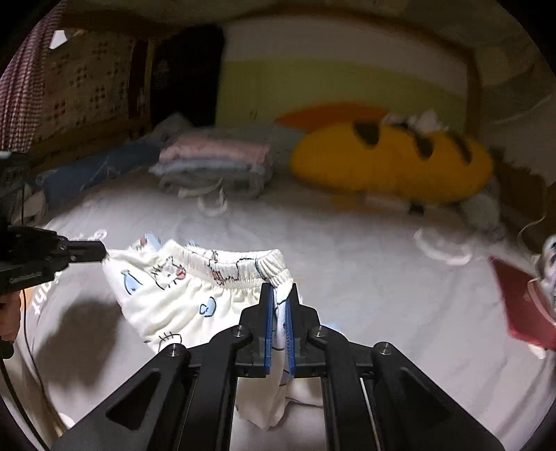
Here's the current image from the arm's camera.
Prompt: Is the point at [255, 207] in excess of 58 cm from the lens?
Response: no

